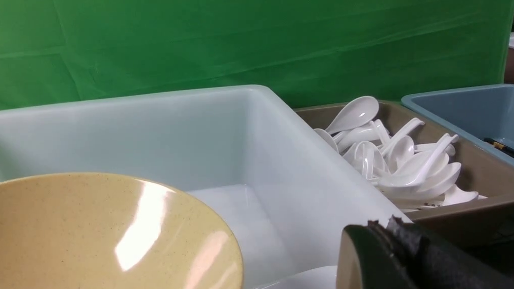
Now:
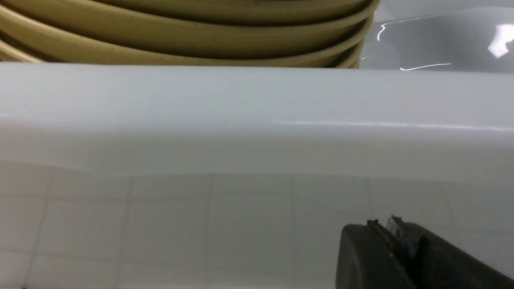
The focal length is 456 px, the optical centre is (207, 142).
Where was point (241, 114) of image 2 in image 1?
out of view
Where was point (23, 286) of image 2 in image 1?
out of view
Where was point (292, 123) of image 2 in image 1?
out of view
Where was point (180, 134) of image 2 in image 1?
out of view
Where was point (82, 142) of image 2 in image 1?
out of view
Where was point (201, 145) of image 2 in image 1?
out of view
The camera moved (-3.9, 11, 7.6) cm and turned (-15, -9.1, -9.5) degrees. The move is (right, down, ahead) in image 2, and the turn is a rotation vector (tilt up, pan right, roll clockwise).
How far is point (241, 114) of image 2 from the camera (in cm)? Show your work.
In image 1: out of view, so can't triangulate
Estimated depth ≈ 12.3 cm
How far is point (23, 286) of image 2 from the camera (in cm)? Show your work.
In image 1: out of view, so can't triangulate
Estimated depth ≈ 23.6 cm
